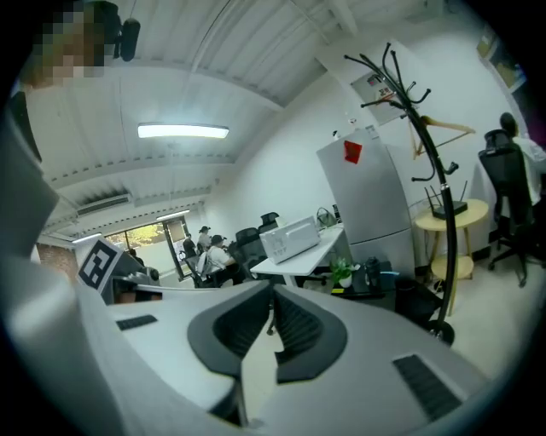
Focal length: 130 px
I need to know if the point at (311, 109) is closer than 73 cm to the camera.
No
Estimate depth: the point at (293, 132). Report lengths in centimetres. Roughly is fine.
173 cm
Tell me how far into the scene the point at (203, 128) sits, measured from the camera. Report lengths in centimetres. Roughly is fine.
135 cm
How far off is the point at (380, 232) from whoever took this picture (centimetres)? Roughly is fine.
82 cm
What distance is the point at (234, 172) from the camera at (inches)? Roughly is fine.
121 in
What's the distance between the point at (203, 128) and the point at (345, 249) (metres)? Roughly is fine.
2.41 m
